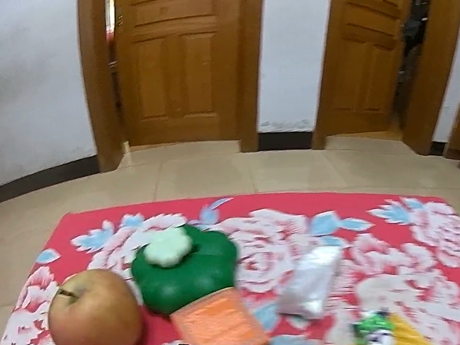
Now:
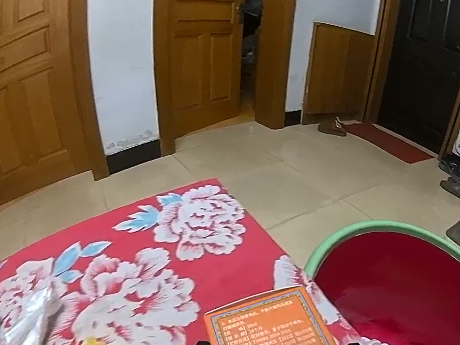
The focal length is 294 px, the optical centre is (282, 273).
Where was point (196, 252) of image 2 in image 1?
[453, 262]
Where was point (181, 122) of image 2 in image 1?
[334, 122]
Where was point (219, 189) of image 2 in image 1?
[453, 211]
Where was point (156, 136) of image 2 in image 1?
[311, 127]
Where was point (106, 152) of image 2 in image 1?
[259, 129]
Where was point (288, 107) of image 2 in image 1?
[436, 137]
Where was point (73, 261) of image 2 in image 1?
[333, 228]
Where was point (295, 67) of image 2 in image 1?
[448, 99]
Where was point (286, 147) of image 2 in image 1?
[429, 176]
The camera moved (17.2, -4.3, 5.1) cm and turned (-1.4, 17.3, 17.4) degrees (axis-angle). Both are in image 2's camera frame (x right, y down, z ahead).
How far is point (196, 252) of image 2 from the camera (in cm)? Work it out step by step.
Same point in image 1: (453, 262)
Lens distortion: too large to triangulate
Estimated depth: about 28.4 cm
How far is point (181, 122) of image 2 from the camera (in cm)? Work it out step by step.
Same point in image 1: (334, 122)
Lens distortion: too large to triangulate
Estimated depth: about 182.8 cm
